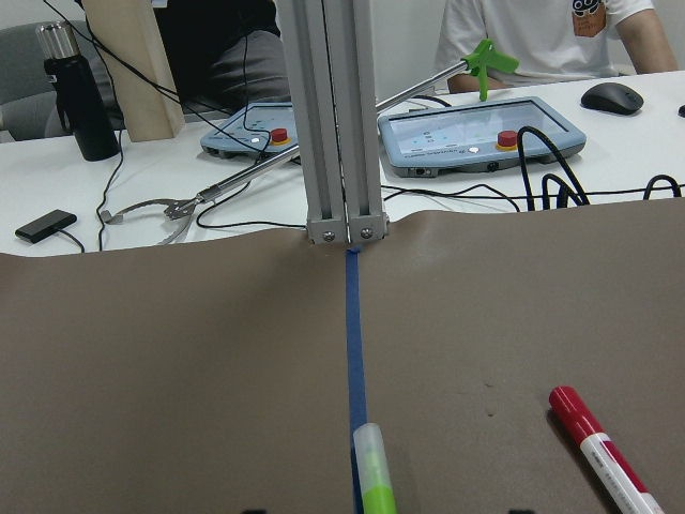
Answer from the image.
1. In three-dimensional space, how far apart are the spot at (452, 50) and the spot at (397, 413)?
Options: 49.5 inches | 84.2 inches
49.5 inches
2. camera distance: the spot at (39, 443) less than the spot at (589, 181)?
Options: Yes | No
Yes
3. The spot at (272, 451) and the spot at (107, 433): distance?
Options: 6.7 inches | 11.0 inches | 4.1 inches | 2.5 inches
4.1 inches
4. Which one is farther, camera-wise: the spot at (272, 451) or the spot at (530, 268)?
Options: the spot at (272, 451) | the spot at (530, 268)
the spot at (530, 268)
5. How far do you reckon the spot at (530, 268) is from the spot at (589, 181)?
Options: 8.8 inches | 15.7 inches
15.7 inches
